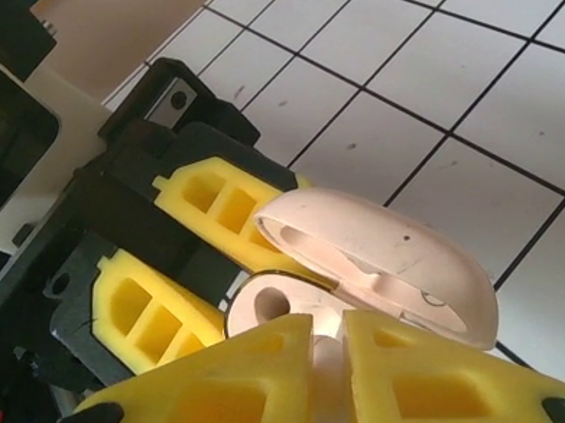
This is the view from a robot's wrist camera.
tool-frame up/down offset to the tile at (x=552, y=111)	Down 91mm
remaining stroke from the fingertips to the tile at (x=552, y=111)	291mm
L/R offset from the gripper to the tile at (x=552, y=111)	Right 160mm
